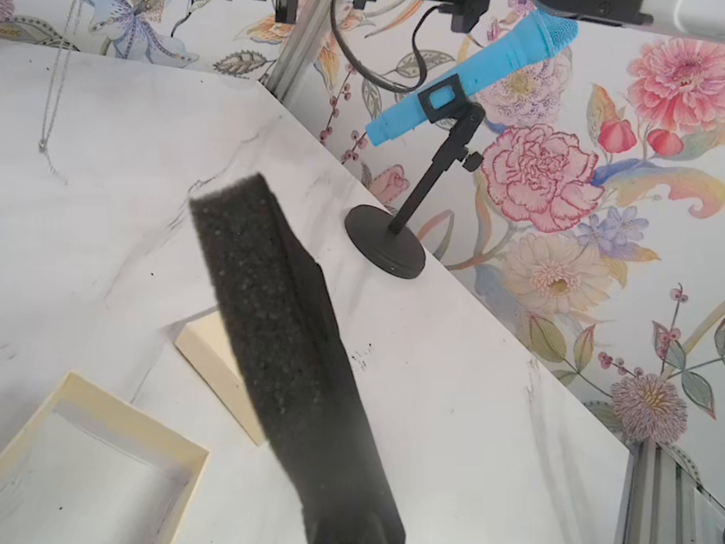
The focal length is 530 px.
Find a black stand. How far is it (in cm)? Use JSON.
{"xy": [380, 235], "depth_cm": 62.8}
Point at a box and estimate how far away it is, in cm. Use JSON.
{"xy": [57, 535], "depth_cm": 24.2}
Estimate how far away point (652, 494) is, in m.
0.573
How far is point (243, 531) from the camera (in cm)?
29.2
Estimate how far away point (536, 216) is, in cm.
71.0
